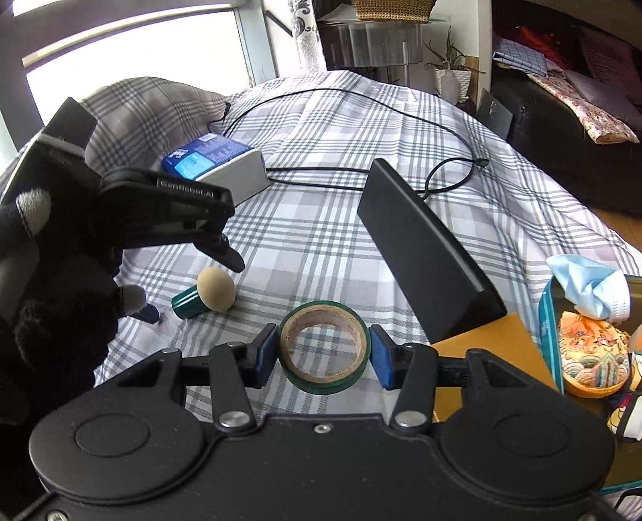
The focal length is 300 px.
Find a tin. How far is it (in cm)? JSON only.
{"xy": [548, 321], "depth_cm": 19.0}
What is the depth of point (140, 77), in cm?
37.7
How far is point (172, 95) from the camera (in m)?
0.434
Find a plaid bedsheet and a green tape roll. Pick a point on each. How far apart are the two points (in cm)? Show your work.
Plaid bedsheet: at (329, 241), depth ≈ 28.8 cm
Green tape roll: at (324, 348), depth ≈ 21.2 cm
Offset in the image plane ≈ 8.3 cm
Depth offset = 28.8 - 21.2 = 7.6 cm
Total distance = sqrt(offset in the image plane^2 + depth offset^2) = sqrt(8.3^2 + 7.6^2) = 11.3 cm
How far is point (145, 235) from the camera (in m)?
0.155
